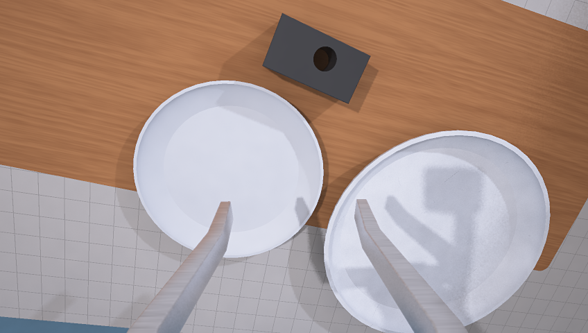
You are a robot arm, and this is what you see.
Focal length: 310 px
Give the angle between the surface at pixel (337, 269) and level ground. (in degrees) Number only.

37

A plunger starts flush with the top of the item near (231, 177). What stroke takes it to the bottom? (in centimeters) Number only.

1.0

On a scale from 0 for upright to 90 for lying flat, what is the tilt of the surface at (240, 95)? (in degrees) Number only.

63

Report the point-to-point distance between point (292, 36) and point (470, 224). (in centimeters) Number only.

23.4

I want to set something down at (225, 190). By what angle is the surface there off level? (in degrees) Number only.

0

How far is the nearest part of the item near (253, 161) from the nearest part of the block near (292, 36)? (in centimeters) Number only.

1.4

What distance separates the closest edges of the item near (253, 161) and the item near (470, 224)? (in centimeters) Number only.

1.5

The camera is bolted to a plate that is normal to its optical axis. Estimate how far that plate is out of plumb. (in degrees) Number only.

72

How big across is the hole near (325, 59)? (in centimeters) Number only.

1.6

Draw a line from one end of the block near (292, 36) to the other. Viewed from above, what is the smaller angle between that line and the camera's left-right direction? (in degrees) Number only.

23

